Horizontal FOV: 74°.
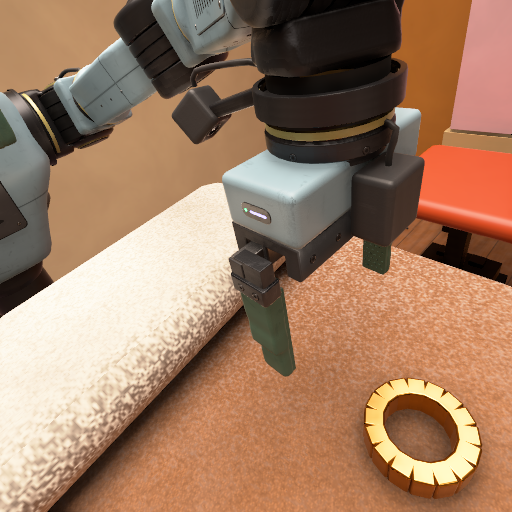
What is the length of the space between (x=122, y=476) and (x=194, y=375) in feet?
0.348

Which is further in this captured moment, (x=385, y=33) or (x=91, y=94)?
(x=91, y=94)

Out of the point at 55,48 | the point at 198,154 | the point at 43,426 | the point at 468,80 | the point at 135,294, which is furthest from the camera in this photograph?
the point at 198,154

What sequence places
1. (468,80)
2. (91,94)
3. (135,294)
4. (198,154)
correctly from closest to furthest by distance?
(135,294) < (91,94) < (468,80) < (198,154)

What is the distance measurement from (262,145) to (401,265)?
2.181m

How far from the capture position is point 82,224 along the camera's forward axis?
176.2cm

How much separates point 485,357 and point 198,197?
41.3 centimetres

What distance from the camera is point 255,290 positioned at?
16.6cm

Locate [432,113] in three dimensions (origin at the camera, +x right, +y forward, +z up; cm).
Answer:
(93.5, 178.1, 75.5)

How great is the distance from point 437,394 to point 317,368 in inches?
4.29

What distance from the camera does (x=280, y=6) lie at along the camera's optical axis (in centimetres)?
11.7

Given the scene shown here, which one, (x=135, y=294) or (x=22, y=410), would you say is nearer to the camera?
(x=22, y=410)

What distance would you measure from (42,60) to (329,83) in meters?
1.762

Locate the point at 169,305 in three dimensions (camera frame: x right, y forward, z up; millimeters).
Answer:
(-88, 341, -50)

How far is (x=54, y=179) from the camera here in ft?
5.256

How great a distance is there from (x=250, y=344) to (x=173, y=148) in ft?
5.964

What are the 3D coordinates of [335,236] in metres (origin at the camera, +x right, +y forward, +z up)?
(0.040, 0.168, 0.010)

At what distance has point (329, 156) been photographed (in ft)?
0.482

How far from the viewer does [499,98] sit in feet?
3.983

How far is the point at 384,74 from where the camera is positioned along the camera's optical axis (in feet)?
0.456

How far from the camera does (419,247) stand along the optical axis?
5.441ft

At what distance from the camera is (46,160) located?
1.772ft
